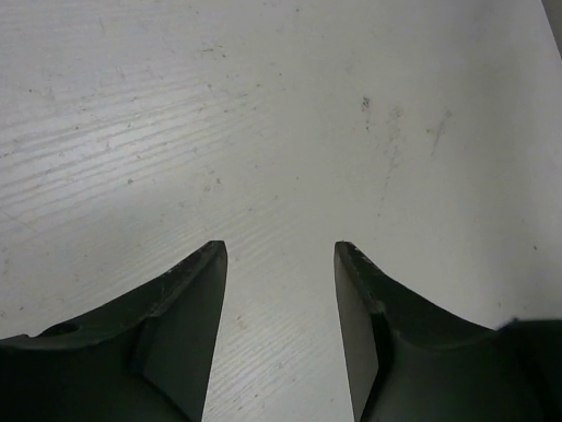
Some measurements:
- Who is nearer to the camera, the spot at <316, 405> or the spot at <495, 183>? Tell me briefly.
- Closer: the spot at <316, 405>
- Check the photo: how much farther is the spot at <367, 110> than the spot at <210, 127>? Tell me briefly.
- Looks like 7.2 cm.
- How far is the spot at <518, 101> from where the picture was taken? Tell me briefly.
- 43.1 cm from the camera.
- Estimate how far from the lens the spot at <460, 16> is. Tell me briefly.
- I'd estimate 38.8 cm.
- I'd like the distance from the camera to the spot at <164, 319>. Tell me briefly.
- Close to 8.6 cm.
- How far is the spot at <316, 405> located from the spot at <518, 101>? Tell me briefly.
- My estimate is 37.2 cm.
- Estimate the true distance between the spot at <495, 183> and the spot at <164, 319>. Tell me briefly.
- They're about 36.9 cm apart.
